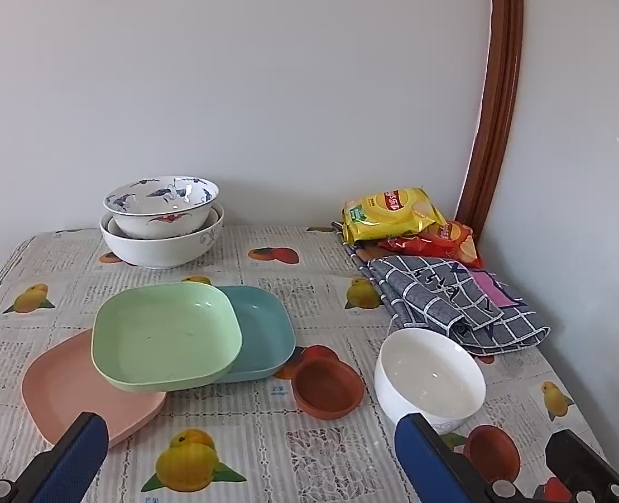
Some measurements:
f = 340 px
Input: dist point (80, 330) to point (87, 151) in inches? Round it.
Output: 14
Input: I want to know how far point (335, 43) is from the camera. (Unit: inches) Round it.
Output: 22
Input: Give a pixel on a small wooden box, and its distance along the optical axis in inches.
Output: Not visible.
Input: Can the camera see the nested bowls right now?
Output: Yes.
